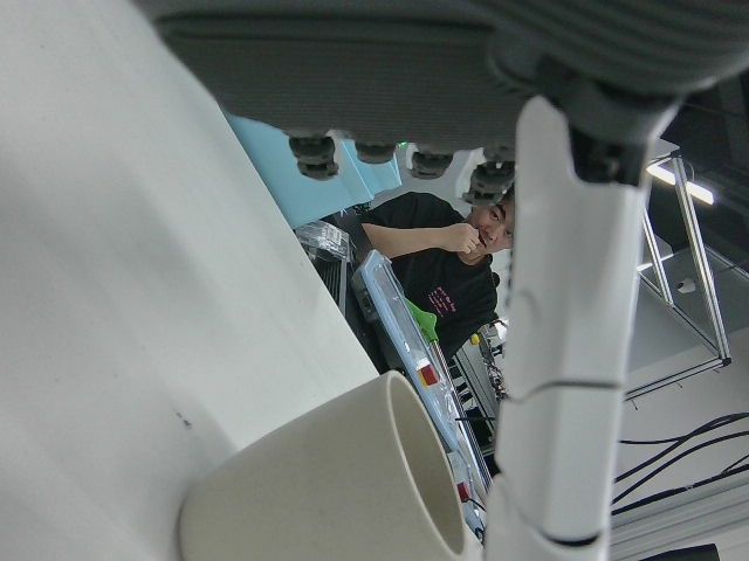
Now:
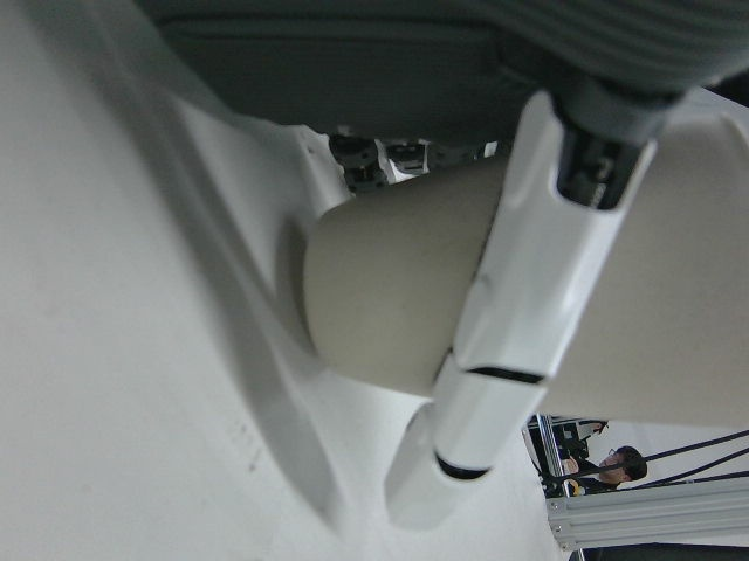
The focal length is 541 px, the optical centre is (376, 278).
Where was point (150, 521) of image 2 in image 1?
out of view
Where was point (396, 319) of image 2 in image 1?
out of view
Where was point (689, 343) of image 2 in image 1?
out of view
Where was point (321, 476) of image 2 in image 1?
out of view
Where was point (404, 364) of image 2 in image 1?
out of view
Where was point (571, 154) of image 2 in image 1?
on the gripper
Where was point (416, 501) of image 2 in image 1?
out of view
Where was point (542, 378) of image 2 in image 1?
on the gripper
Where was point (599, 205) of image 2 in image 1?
moved
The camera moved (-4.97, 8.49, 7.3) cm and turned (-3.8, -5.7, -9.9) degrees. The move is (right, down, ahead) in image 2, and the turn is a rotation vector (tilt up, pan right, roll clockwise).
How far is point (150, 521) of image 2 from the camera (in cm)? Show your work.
Same point in image 1: out of view, so can't triangulate
Depth by eye ~ 9.3 cm
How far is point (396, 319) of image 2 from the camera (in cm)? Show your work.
Same point in image 1: out of view, so can't triangulate
Depth by eye ~ 11.7 cm
